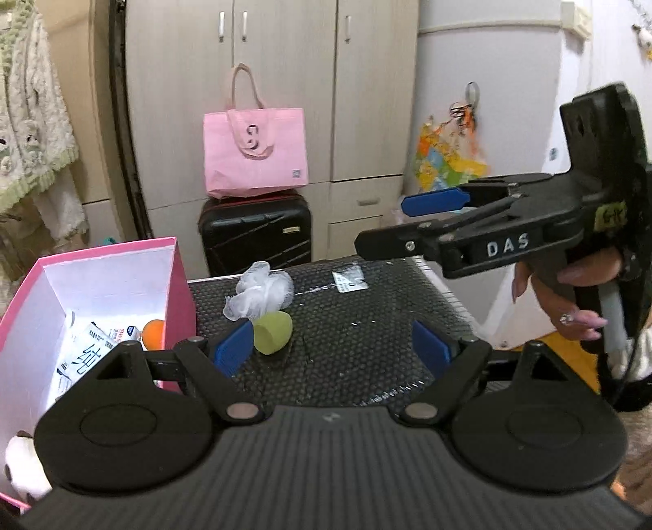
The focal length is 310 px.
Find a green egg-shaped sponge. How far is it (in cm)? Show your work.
Location: (272, 332)
Edge pixels: (271, 312), (274, 353)
Span in the image = sqrt((274 - 271)**2 + (353 - 312)**2) = 41 px
Real span ~ 4.4 cm
Depth = focal length * real span / span in the image = 310 * 4.4 / 41 = 33.3 cm
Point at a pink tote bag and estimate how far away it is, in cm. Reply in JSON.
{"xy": [255, 153], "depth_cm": 86.9}
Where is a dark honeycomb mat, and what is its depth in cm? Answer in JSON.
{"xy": [359, 326], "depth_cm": 35.8}
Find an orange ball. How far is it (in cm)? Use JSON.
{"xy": [153, 331], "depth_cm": 28.2}
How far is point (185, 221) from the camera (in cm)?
100.6
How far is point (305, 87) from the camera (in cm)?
92.1
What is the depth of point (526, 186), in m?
0.173
